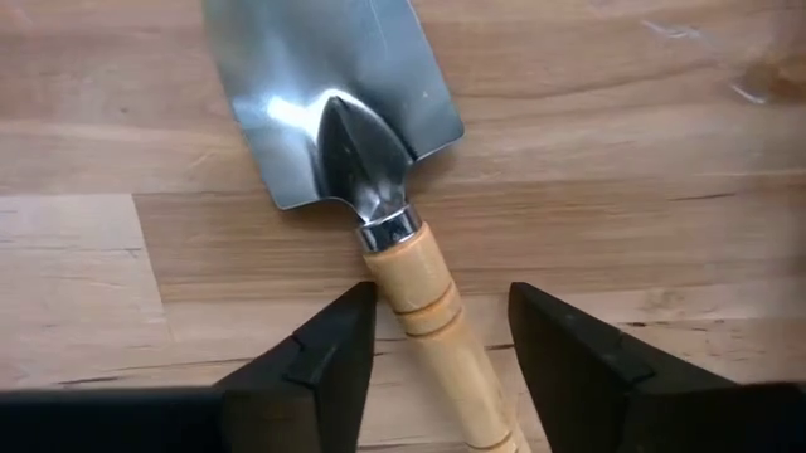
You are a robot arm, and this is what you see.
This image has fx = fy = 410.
- What planar nudge makes the fingers point straight at the wooden-handled trowel at (377, 189)?
- 0.018 m to the left and 0.031 m up.
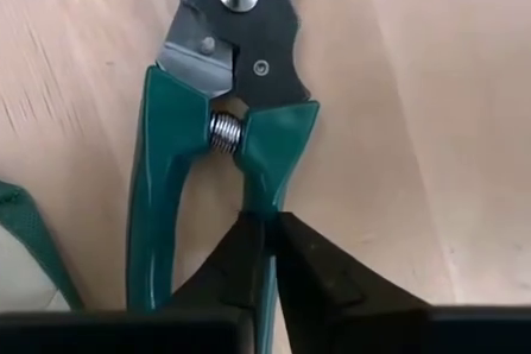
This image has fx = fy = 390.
- What planar nudge makes the fingers point straight at the pruning shears at (204, 124)?
- 0.019 m to the left and 0.029 m up.
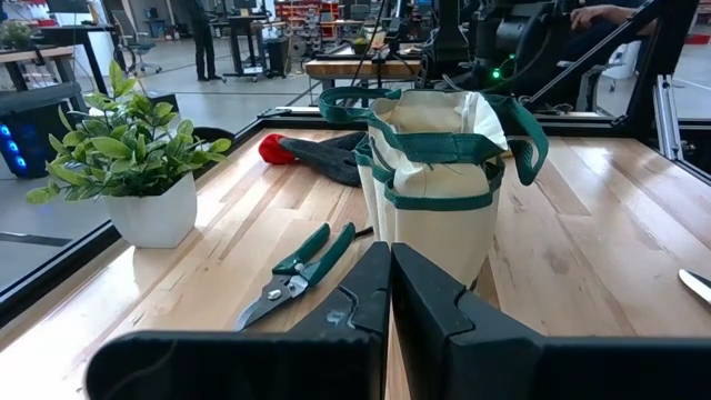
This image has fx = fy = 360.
- What planar nudge makes the fingers point straight at the shears at (297, 268)?
- 0.068 m to the left and 0.116 m down.
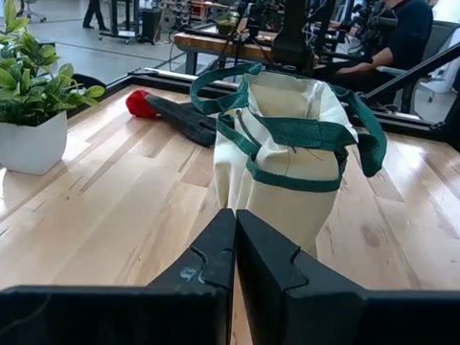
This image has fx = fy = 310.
- What planar nudge makes the fingers point straight at the potted plant at (14, 96)?
- 0.198 m to the left and 0.025 m up.
